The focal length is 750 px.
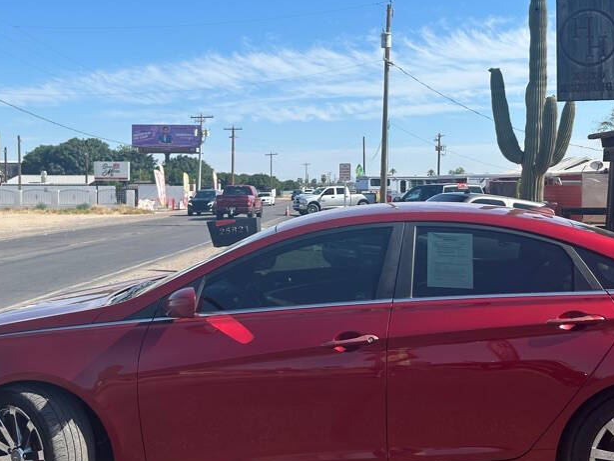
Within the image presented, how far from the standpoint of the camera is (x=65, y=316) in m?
3.86

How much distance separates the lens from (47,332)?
376 centimetres

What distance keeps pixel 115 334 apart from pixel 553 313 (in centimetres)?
207

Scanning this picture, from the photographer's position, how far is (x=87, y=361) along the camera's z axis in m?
3.65

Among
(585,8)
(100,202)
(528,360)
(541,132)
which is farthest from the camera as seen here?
(100,202)

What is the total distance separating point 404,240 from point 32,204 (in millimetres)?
64399

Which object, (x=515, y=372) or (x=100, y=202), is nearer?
(x=515, y=372)

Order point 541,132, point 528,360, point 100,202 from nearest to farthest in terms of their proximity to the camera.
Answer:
1. point 528,360
2. point 541,132
3. point 100,202

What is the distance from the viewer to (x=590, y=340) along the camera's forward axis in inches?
135

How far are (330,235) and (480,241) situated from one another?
0.75 m

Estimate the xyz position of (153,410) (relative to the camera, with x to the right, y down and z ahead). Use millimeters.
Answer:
(-711, 832, 3607)

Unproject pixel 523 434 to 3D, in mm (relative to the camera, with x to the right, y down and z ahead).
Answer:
(997, 934, 3477)

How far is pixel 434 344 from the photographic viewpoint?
3.47 meters

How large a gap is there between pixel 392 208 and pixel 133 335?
147cm

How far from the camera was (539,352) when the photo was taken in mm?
3422

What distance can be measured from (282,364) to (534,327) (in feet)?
3.86

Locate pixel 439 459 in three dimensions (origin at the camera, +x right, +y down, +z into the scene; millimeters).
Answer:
(617, 1056, 3533)

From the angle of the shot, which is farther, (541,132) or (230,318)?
(541,132)

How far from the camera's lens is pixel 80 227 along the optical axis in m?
35.2

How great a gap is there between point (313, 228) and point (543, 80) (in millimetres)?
17617

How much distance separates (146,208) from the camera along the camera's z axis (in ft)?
201

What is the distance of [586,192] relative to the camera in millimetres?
23999

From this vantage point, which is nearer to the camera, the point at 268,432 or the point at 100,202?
the point at 268,432
